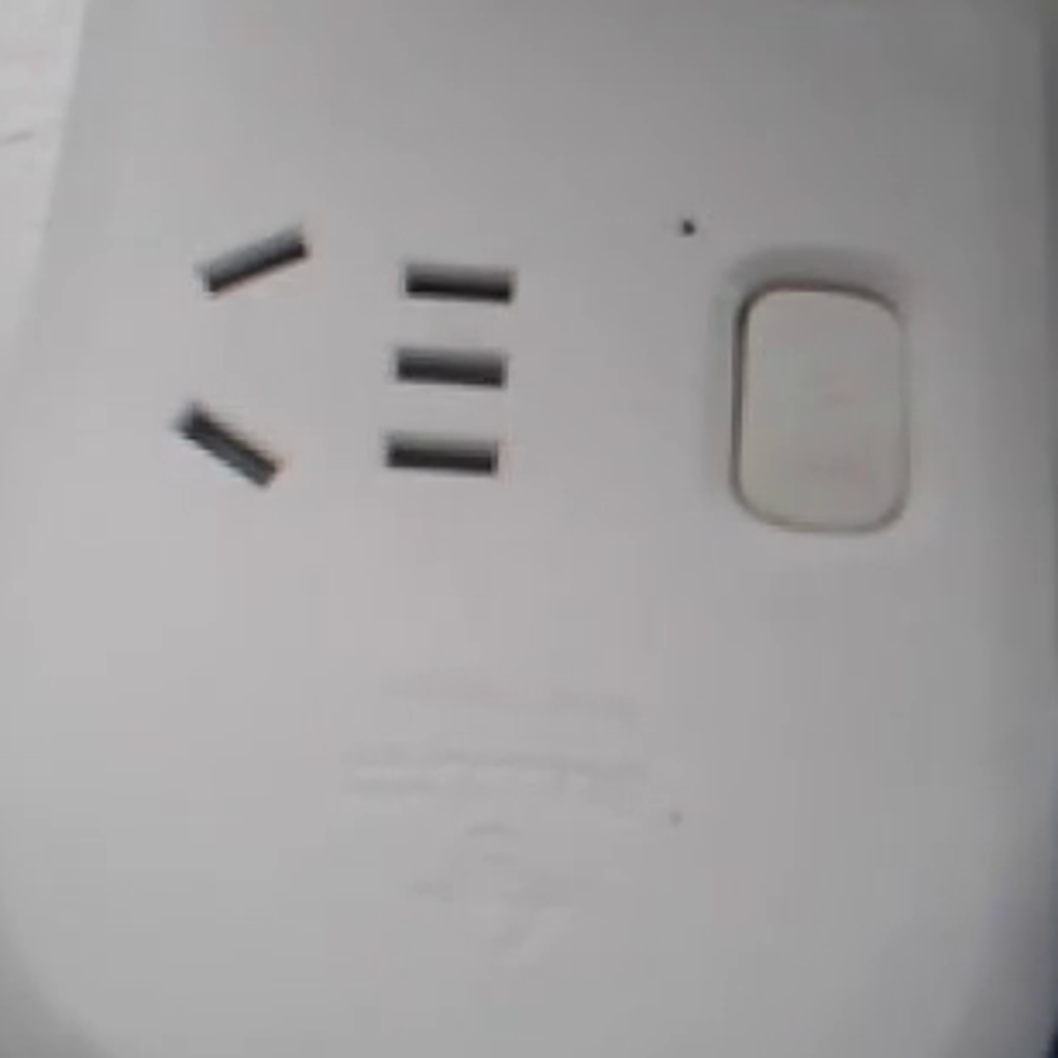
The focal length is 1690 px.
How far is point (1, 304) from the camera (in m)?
0.15
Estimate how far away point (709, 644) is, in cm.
10.0
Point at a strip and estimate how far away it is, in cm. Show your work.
Location: (492, 743)
Opposite edges: (5, 463), (1049, 463)
Size in the image = 1049 - 5 = 1044 px
Actual size ≈ 6.6 cm
Distance from the camera = focal length · actual size / size in the image = 1690 · 6.6 / 1044 = 10.7 cm
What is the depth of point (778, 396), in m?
0.11
